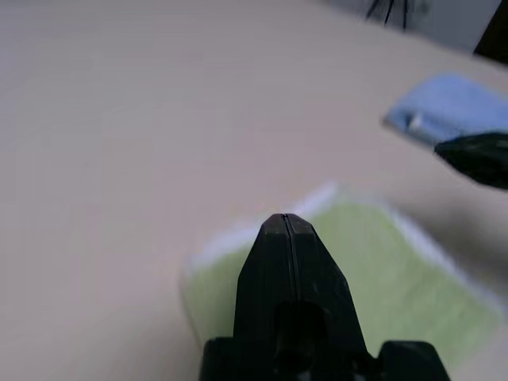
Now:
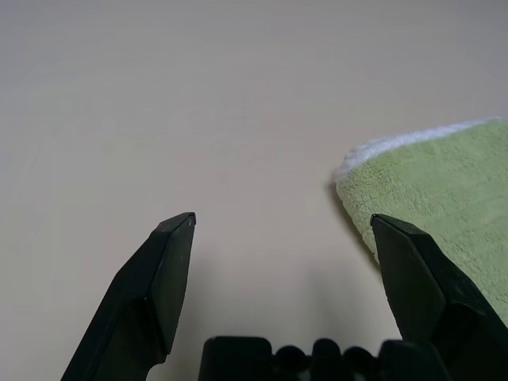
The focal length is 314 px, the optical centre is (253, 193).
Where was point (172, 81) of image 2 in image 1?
[17, 144]
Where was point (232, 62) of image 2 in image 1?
[93, 111]
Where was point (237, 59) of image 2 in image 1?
[99, 107]
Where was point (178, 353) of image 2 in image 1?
out of view
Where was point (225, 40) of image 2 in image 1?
[88, 83]
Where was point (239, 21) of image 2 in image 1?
[108, 57]
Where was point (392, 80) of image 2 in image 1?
[262, 114]
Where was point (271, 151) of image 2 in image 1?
[123, 221]
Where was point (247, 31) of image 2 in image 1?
[115, 69]
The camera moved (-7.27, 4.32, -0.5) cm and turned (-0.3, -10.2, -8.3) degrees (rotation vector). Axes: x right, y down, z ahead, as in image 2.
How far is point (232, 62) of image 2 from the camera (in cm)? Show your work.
Same point in image 1: (93, 111)
Lens distortion: small
With the camera's turn undone = (93, 111) rotated by (0.3, 10.2, 8.3) degrees = (170, 98)
Shift in x = 170 - 232 = -62 px
Pixels from centre = 170 - 253 = -83 px
Depth = (focal length · move right - pixels from centre · move ahead) / shift = (314 · (-7.27) - (-83) · (-0.5)) / (-62) = (-2282.78 - 41.5) / (-62) = -2324.28 / (-62) = 37.5 cm
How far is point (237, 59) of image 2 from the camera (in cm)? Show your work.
Same point in image 1: (99, 107)
Lens distortion: small
With the camera's turn undone = (99, 107) rotated by (0.3, 10.2, 8.3) degrees = (176, 95)
Shift in x = 176 - 237 = -61 px
Pixels from centre = 176 - 253 = -77 px
Depth = (focal length · move right - pixels from centre · move ahead) / shift = (314 · (-7.27) - (-77) · (-0.5)) / (-61) = (-2282.78 - 38.5) / (-61) = -2321.28 / (-61) = 38.1 cm
